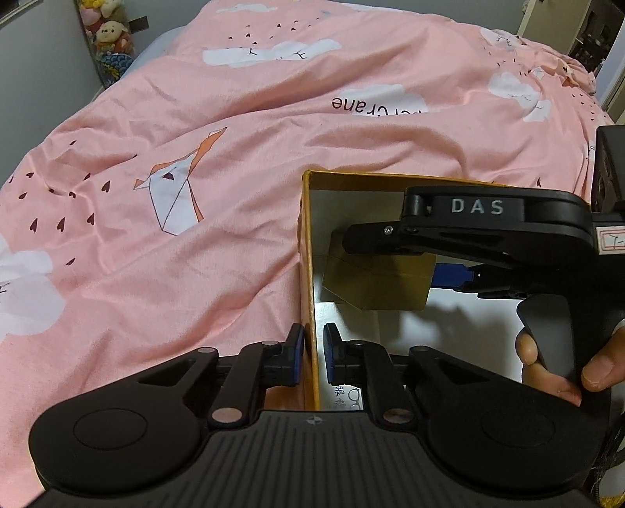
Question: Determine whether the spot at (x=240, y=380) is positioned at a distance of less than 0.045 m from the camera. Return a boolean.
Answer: false

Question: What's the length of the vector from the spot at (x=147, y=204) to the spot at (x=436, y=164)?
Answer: 325 mm

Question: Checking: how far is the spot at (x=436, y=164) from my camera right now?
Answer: 316 mm

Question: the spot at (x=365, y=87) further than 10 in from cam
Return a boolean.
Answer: true

